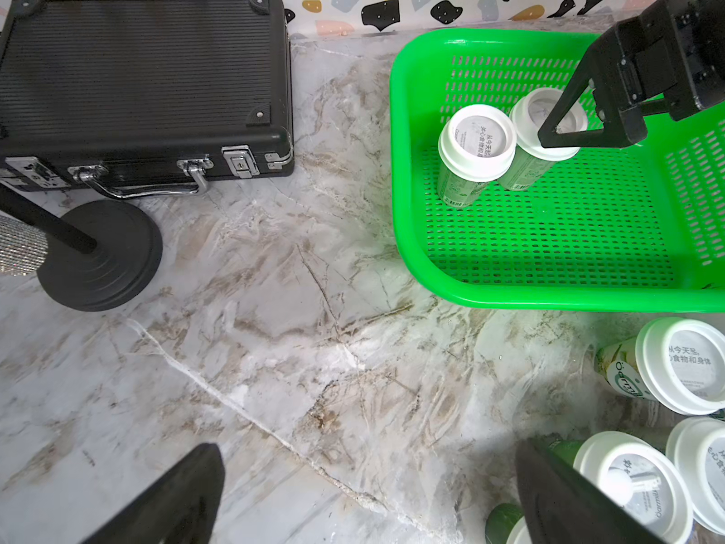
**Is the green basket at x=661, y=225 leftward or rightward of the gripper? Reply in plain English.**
Measured against the claw, the green basket at x=661, y=225 lies right.

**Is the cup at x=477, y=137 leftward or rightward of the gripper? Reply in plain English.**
Measured against the claw, the cup at x=477, y=137 lies right.

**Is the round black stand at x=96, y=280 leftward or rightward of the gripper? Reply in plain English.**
Measured against the claw, the round black stand at x=96, y=280 lies left.

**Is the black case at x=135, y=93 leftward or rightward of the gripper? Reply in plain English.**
Measured against the claw, the black case at x=135, y=93 lies left.

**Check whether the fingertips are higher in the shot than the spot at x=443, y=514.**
Yes.

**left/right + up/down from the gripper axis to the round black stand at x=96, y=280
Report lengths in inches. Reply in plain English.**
In the gripper's frame, pointing the fingers straight at the round black stand at x=96, y=280 calls for a shift of 10.2 inches left and 1.7 inches down.

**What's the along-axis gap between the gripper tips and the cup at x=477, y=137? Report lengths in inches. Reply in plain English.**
Along the tool axis, the cup at x=477, y=137 sits beyond the tool tip by 9.5 inches.

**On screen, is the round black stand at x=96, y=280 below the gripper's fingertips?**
No.

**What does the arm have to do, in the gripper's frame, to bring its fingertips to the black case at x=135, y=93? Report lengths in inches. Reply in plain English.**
The hand-frame displacement from the fingertips to the black case at x=135, y=93 is 9.2 inches left, 4.2 inches up and 11.4 inches forward.

